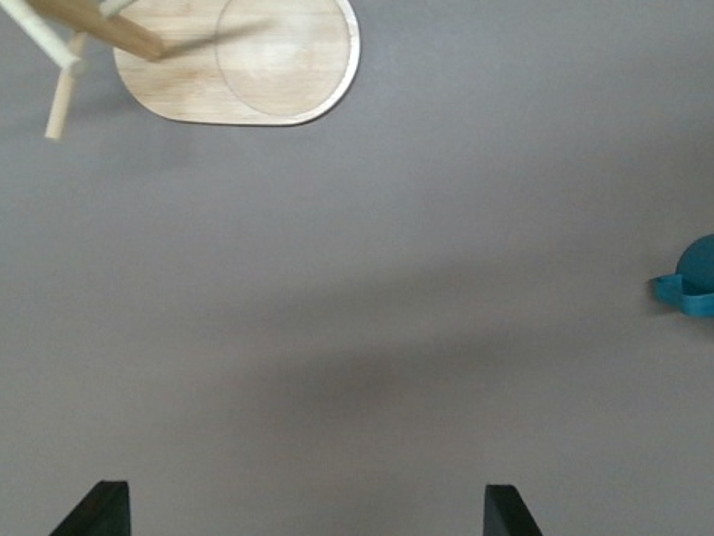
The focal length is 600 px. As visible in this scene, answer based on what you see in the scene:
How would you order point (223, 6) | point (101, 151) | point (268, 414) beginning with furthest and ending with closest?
1. point (268, 414)
2. point (101, 151)
3. point (223, 6)

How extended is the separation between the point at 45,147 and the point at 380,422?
413mm

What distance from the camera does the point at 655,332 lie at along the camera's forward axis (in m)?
0.566

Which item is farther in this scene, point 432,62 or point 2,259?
point 2,259

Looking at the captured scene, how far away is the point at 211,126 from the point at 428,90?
19.8 centimetres

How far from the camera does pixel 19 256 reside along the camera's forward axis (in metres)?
0.576

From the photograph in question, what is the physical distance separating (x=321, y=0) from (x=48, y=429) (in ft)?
1.637

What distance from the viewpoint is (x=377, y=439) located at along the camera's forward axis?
597 millimetres

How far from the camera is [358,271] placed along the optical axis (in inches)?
22.27

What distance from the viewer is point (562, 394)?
1.906 feet

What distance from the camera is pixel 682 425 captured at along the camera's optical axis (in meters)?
0.582

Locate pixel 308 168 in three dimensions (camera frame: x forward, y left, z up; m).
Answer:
(0.549, 0.044, 0.091)

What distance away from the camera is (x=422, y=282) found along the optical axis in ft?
1.854

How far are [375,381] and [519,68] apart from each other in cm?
31.7

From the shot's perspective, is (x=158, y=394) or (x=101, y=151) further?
(x=158, y=394)

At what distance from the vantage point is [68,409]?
0.604 metres

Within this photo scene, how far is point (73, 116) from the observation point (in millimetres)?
549

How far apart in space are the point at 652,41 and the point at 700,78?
54 mm

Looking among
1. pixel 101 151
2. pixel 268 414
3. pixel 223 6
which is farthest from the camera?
pixel 268 414

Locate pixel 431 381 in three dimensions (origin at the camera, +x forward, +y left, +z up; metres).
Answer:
(0.583, -0.072, -0.110)

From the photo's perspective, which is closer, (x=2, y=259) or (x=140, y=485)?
(x=2, y=259)

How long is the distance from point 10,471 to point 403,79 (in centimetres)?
56.4

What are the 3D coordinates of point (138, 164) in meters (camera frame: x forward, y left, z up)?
(0.555, 0.204, 0.096)
